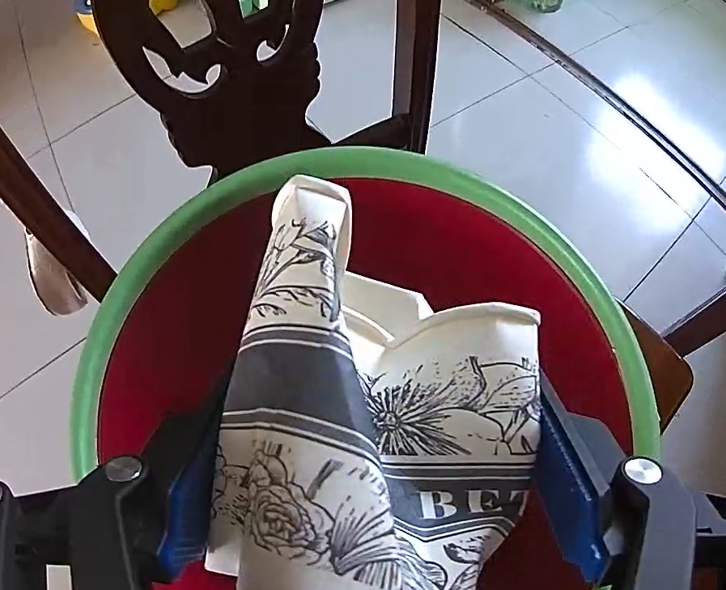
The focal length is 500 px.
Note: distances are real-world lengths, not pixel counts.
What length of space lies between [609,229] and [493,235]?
94.8 cm

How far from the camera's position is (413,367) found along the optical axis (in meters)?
0.11

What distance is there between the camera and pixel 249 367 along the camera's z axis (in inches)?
3.39

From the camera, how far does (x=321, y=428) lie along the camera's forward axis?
0.256 feet

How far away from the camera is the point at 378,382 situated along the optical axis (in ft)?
0.37

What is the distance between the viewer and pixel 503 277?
0.24m

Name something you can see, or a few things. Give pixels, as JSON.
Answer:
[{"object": "crushed floral paper cup", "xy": [380, 433]}]

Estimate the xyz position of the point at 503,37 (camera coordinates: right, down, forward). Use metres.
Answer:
(0.419, -0.767, 1.309)

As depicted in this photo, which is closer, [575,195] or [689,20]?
[575,195]

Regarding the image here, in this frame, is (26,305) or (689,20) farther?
(689,20)

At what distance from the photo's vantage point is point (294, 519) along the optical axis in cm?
7.3

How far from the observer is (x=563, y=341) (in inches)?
8.78

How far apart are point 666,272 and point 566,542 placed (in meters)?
1.13

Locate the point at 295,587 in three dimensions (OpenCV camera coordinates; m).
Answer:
(-0.011, 0.047, 0.069)

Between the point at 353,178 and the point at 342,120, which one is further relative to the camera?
the point at 342,120

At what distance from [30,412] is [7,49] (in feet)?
4.46

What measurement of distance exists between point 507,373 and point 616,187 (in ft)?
3.84

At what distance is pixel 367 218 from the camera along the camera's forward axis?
0.24 m
